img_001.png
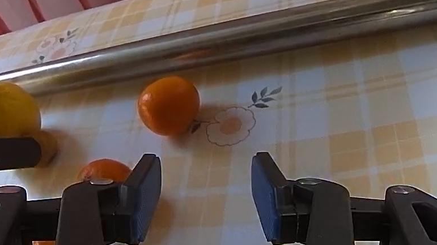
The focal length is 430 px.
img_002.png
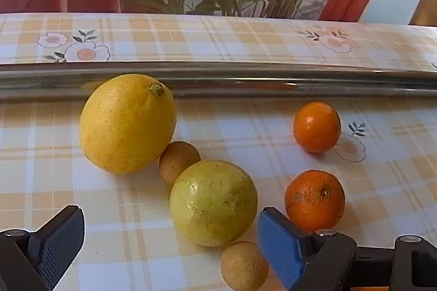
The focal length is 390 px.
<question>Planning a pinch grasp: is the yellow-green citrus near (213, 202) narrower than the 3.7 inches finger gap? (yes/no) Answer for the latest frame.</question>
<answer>yes</answer>
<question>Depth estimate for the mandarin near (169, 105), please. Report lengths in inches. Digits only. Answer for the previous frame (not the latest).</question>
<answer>10.0</answer>
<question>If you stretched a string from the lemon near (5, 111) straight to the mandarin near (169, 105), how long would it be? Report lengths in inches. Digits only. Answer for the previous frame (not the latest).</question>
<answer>4.9</answer>
